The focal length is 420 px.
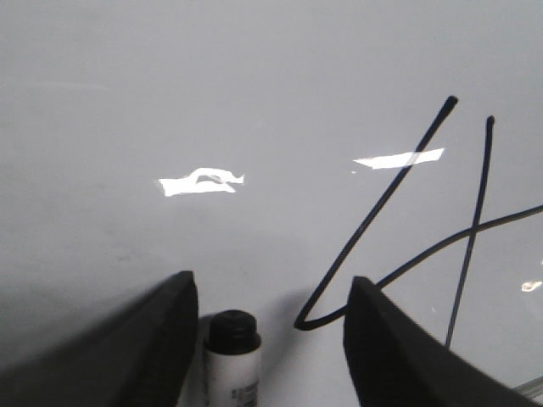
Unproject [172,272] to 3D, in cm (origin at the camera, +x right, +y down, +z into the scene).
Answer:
(-2.8, 2.4, 11.9)

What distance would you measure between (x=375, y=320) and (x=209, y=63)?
0.076m

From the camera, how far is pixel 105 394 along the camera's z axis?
6.1 centimetres

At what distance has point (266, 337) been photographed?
13.4cm

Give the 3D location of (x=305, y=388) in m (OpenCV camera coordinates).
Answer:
(0.012, 0.069, 0.145)

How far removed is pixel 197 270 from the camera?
122 mm

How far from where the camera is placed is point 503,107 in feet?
0.511

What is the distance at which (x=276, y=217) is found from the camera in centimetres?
12.9

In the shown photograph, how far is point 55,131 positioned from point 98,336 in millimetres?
55

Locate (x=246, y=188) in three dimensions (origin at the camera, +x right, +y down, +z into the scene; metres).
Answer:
(-0.008, 0.001, 0.123)

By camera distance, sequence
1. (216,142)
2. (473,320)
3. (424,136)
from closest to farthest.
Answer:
(216,142)
(424,136)
(473,320)

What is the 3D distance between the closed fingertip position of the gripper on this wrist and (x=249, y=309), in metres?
0.016

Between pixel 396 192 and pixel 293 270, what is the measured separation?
0.045 metres

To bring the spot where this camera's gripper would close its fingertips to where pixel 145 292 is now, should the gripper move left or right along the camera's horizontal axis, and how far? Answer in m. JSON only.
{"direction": "left", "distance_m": 0.035}

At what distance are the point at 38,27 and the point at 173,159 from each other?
4.3 centimetres

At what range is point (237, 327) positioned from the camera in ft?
0.365

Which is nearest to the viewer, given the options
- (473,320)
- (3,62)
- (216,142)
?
(3,62)

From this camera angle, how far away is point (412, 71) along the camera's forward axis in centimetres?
13.8

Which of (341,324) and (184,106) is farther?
(341,324)

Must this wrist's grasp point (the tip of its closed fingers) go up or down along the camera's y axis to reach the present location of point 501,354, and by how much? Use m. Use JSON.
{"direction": "down", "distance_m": 0.039}

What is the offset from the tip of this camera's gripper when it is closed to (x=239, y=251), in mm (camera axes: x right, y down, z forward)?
(-9, -14, 10)

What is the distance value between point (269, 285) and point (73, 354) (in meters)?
0.057

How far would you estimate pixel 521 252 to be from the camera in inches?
6.89

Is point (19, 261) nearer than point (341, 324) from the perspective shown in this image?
Yes

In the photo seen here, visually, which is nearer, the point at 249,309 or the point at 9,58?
the point at 9,58

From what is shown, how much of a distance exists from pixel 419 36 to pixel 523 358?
0.151 meters

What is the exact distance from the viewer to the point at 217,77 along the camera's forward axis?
0.114 m
